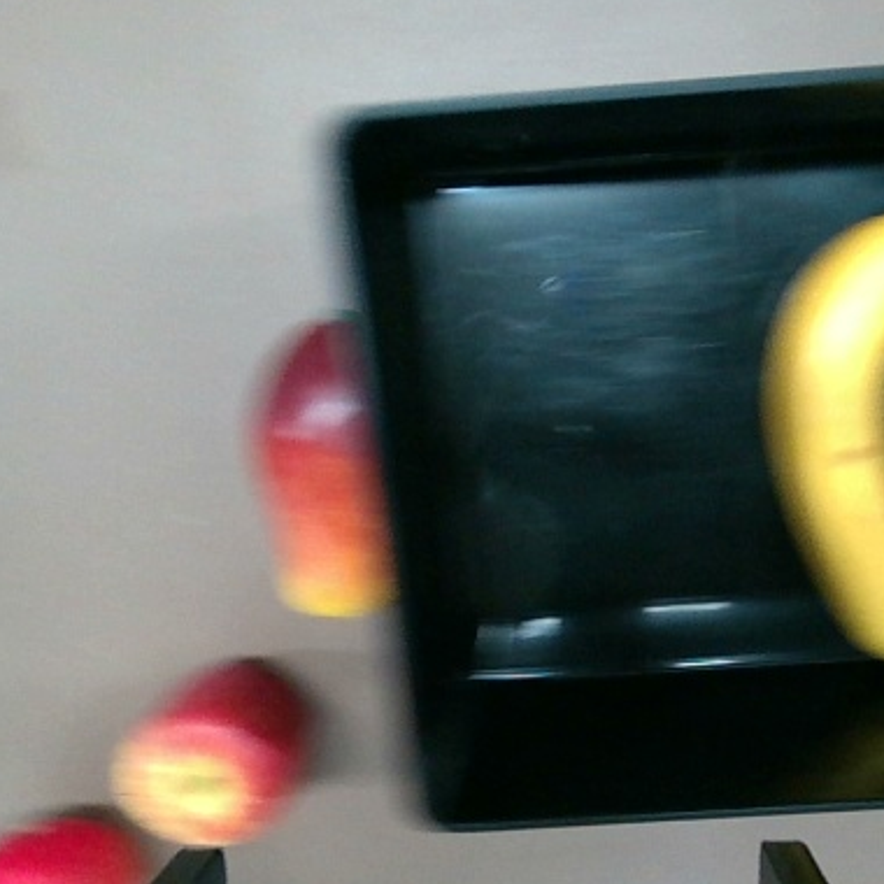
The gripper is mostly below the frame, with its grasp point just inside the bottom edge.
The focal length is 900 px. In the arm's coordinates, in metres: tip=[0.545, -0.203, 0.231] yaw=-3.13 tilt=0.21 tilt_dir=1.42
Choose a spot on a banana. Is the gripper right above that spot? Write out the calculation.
Banana: at (852, 310)
Going straight down, the gripper lands at: (549, 507)
Error right in the picture ≈ 0.115 m
Error up in the picture ≈ 0.083 m
Picture right, in the arm's axes = (cos(yaw), sin(yaw)) = (cos(-3.13), sin(-3.13)) = (-1.000, -0.012)
Picture up, in the arm's axes = (-sin(yaw), cos(yaw)) = (0.012, -1.000)
Move = error right · picture right + error up · picture up = 0.115 · (-1.000, -0.012) + 0.083 · (0.012, -1.000) = (-0.114, -0.084) m
New position = tip + move = (0.545, -0.203) + (-0.114, -0.084) = (0.431, -0.287) m
Distance to move = √((-0.114)² + (-0.084)²) = 0.142 m
Lined up (within 0.02 m)? 0.142 ≥ 0.02, so no
